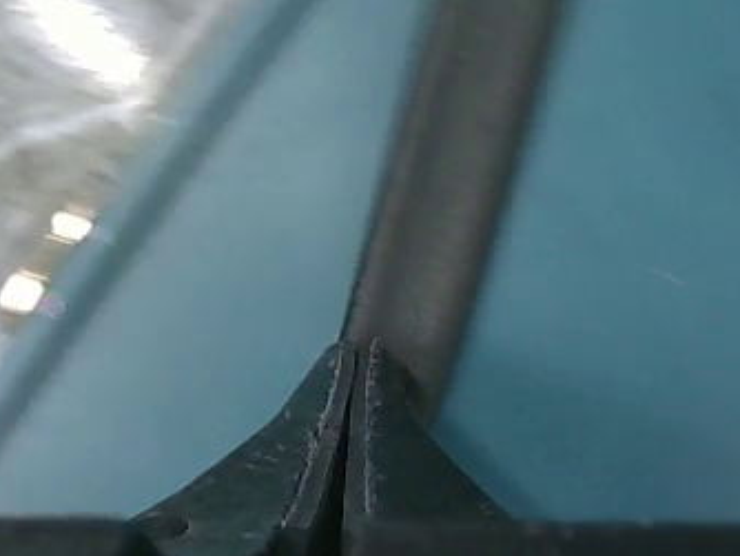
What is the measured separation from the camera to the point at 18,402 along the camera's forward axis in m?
0.16

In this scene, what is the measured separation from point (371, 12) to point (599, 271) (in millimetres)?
64

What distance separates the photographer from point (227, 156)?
0.16 metres

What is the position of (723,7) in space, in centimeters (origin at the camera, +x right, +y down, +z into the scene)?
(6.6, -5.1, 16.1)

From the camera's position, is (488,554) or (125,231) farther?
(125,231)

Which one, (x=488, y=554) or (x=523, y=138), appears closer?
(x=488, y=554)

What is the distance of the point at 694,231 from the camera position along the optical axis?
0.525 ft

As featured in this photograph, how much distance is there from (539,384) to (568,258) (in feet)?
0.08

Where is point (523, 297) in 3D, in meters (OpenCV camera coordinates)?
(0.028, 0.004, 0.160)

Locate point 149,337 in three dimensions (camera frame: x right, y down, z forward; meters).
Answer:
(-0.040, 0.011, 0.161)

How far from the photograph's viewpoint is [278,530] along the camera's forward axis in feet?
0.24

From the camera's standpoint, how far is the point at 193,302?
161 millimetres

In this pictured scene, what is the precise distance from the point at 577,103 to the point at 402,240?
0.137 feet

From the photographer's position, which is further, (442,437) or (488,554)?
(442,437)

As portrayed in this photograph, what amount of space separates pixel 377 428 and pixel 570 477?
0.225 ft

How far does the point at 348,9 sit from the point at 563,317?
0.07 metres

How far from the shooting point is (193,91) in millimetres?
160

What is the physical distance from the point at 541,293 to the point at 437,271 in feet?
0.07

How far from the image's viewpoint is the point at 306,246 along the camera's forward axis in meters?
0.16

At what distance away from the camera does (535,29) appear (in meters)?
0.16

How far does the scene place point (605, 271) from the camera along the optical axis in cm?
16.0
